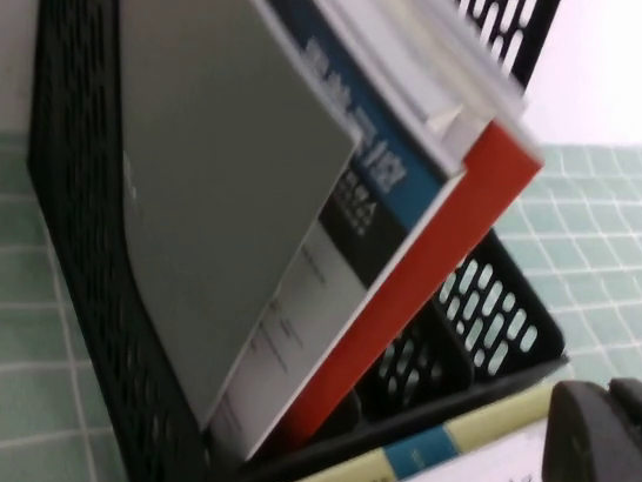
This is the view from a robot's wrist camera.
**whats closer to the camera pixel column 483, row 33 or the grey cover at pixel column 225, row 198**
the grey cover at pixel column 225, row 198

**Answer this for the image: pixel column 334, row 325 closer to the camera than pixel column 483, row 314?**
yes

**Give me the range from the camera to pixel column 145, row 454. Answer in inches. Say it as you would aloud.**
fifteen inches

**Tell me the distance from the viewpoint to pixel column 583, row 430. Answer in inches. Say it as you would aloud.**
four inches

